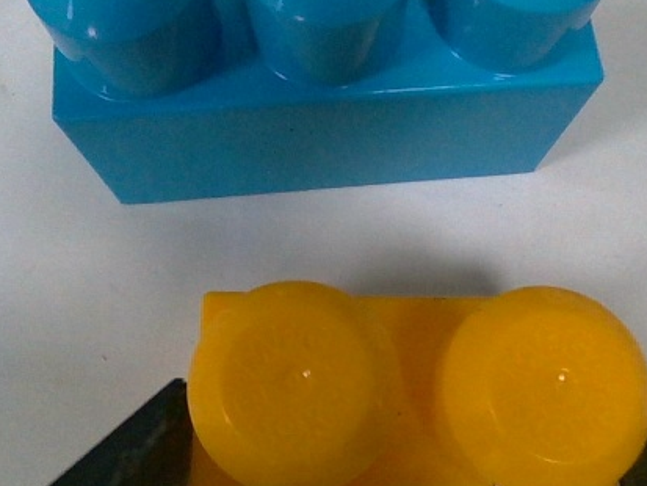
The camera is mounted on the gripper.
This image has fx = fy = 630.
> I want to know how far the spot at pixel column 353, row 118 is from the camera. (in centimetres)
11.4 cm.
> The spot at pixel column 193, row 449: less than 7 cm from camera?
No.
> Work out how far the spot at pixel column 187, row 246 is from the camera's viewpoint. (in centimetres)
14.0 cm.
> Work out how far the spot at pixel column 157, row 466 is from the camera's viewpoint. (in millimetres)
81 mm.
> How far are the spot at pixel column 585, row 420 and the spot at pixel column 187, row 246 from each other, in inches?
3.7 in.
